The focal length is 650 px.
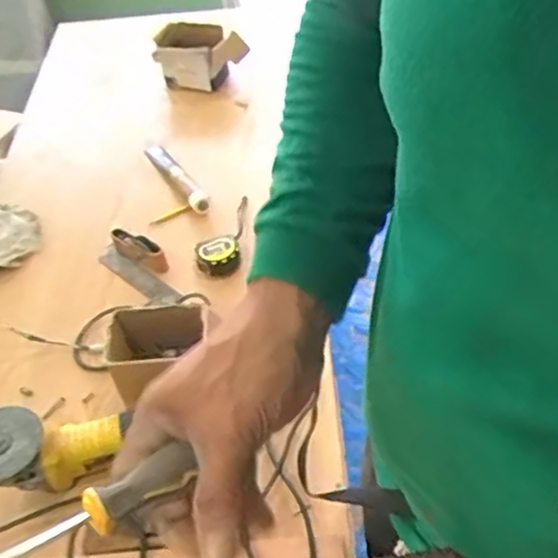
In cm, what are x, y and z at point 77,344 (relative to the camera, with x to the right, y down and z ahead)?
(-29.9, 9.8, 97.6)

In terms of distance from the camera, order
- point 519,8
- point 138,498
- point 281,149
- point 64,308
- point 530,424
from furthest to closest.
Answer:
point 64,308
point 281,149
point 138,498
point 530,424
point 519,8

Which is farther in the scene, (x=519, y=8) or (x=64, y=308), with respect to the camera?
(x=64, y=308)

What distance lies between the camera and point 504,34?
0.190 m

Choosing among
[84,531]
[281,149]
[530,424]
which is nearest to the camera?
[530,424]

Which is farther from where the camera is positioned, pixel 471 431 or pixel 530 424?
pixel 471 431

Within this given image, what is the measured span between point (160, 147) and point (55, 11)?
120.4 centimetres

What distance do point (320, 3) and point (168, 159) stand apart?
0.842 metres

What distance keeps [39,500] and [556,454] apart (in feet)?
2.332

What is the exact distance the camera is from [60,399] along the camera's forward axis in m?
0.912

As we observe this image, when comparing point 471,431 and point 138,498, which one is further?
point 138,498

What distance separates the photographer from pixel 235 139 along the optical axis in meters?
1.339

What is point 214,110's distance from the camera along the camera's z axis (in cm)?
137.8

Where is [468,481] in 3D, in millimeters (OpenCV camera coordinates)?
(90, 96, 300)

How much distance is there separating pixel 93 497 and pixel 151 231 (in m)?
0.821

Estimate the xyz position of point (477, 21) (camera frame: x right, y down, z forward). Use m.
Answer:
(0.061, -0.080, 0.198)

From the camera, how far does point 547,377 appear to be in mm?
237

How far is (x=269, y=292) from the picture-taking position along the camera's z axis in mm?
361

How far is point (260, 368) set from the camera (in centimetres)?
34.1

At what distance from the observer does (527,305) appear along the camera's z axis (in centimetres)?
22.8

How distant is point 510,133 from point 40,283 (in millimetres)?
979

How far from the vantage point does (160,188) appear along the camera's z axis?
1209 mm

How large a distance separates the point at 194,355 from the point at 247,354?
3.5 centimetres
